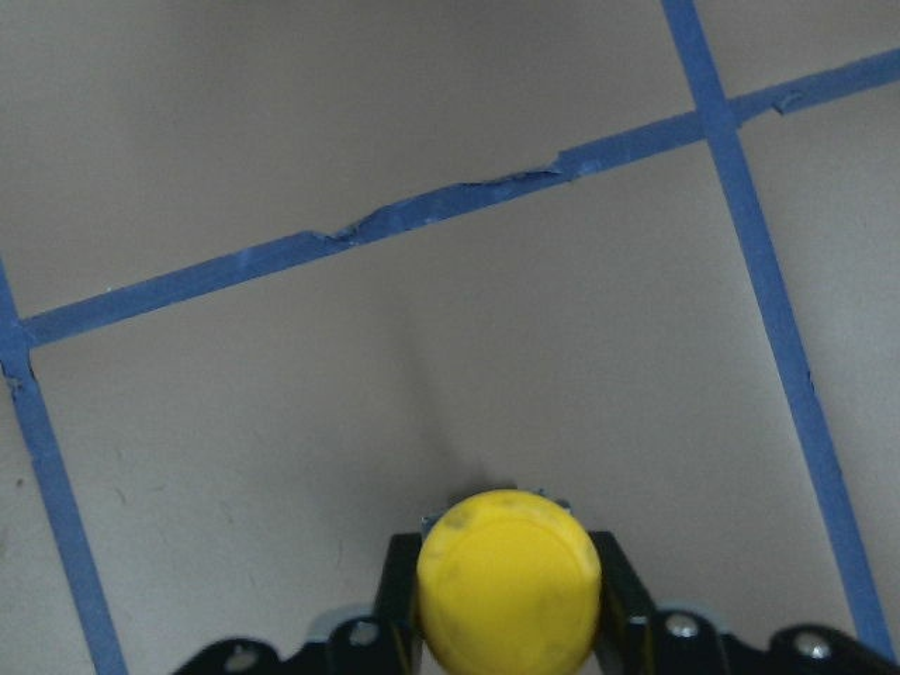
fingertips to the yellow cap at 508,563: 23 millimetres
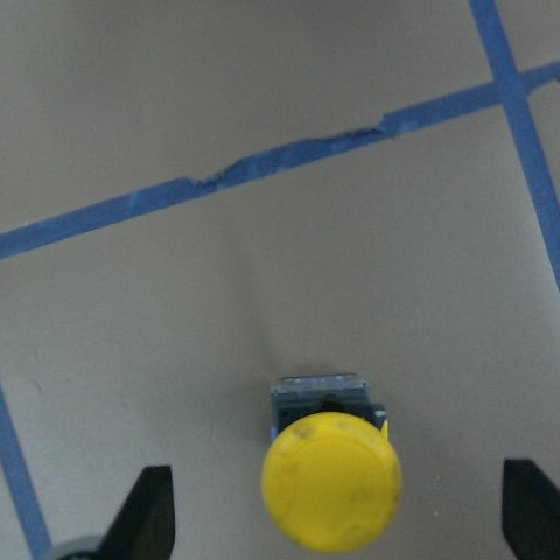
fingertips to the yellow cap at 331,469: 19 millimetres
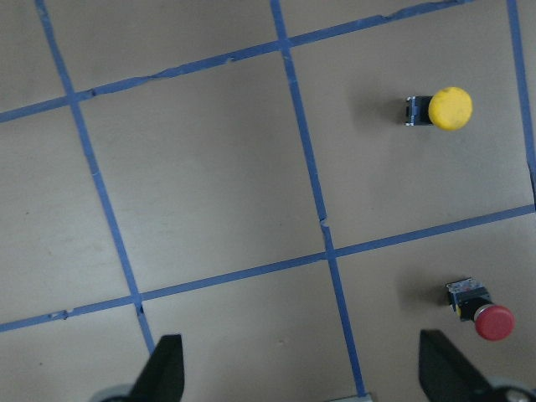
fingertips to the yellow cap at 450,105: 279 millimetres
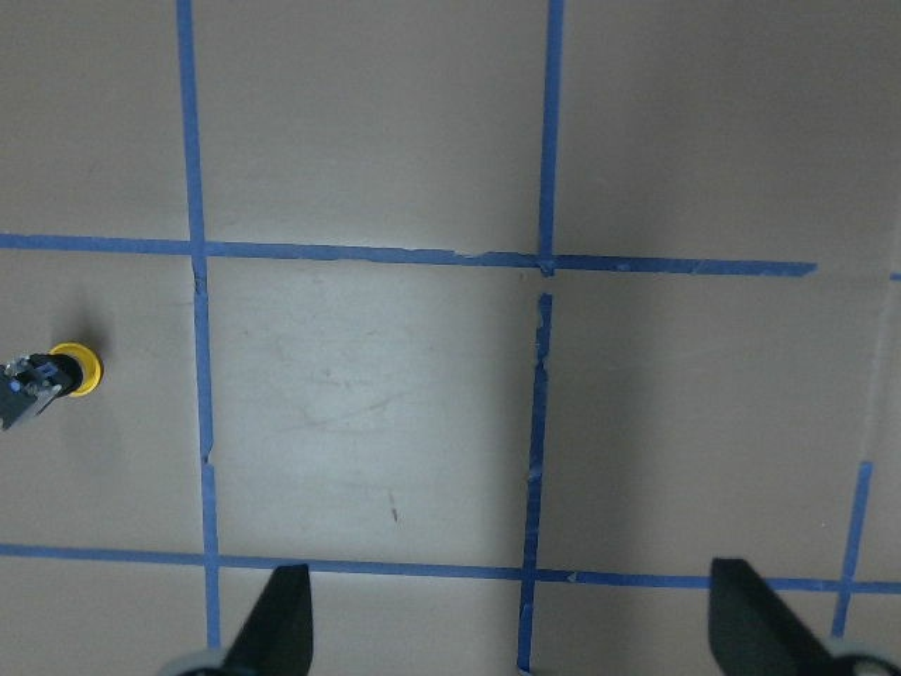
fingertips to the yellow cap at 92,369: 404 millimetres
